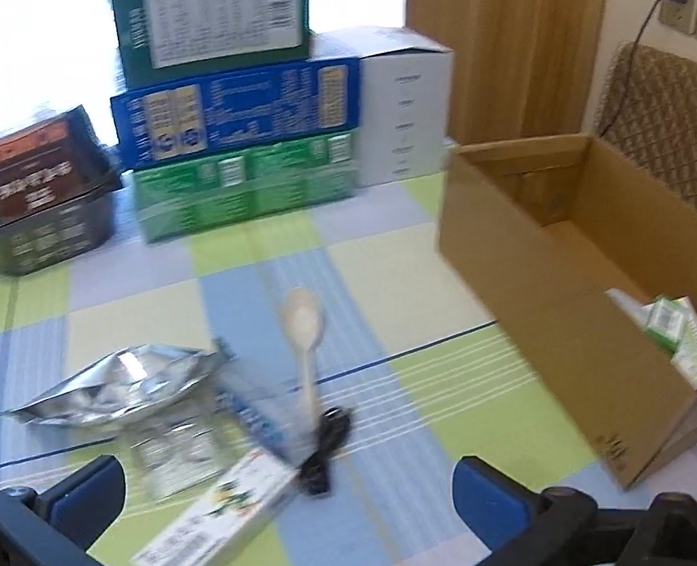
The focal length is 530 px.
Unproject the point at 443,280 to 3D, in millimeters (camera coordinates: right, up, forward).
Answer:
(102, 4, 566)

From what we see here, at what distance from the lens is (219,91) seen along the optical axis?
1.688 ft

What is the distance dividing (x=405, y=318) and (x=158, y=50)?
1.181 ft

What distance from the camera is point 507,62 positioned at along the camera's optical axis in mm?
902

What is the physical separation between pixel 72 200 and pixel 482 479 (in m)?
0.530

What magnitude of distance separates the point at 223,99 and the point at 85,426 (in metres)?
0.352

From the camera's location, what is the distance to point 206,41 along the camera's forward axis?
473 mm

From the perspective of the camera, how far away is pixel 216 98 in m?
0.519

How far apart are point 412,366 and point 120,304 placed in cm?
30.1

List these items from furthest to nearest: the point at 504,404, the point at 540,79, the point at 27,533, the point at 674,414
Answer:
the point at 540,79
the point at 504,404
the point at 674,414
the point at 27,533

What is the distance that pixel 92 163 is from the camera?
516 millimetres

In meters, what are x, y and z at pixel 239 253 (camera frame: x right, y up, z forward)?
(-0.121, 0.034, 0.583)

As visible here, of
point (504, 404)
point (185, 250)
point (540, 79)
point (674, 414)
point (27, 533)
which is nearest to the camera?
point (27, 533)

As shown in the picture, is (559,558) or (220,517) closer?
(559,558)

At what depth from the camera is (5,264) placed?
51.5cm

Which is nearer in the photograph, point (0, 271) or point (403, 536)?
point (403, 536)

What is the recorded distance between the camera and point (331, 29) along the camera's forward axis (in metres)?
0.675

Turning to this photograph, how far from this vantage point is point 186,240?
596 millimetres

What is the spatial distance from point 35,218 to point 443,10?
0.684 meters

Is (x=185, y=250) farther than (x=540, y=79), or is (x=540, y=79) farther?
(x=540, y=79)

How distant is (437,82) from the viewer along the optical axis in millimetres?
636

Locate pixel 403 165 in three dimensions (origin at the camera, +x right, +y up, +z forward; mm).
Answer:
(75, 158, 700)
